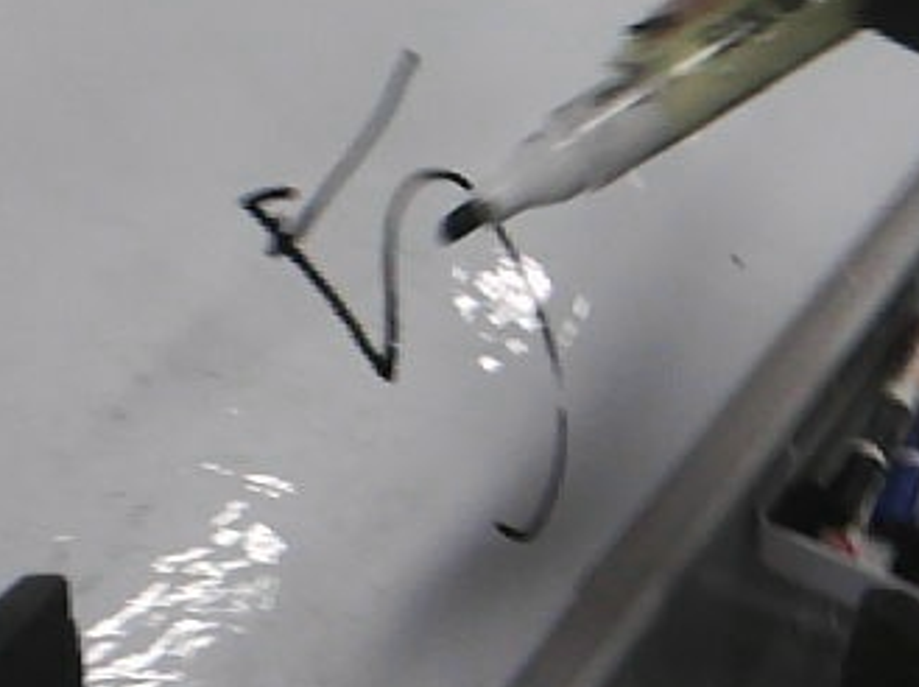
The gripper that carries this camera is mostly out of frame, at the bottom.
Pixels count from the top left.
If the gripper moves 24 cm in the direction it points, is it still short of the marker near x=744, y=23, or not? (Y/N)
N

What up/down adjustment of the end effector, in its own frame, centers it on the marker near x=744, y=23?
The up/down move of the end effector in its own frame that lines it up with the marker near x=744, y=23 is 3.4 cm up.

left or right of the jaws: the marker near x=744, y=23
In the photo, the marker near x=744, y=23 is found to the right of the gripper.

